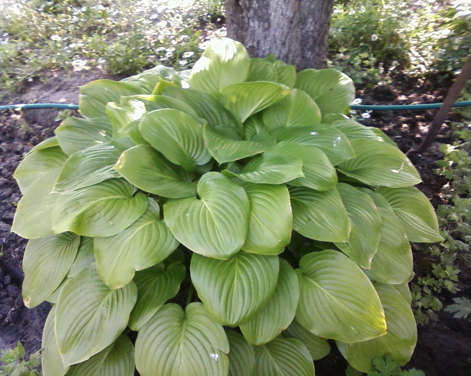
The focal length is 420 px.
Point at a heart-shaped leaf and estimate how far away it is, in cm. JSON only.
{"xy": [90, 315], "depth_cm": 83.3}
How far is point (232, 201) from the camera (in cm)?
82.3
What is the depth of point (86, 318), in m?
0.830
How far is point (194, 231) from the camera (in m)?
0.794
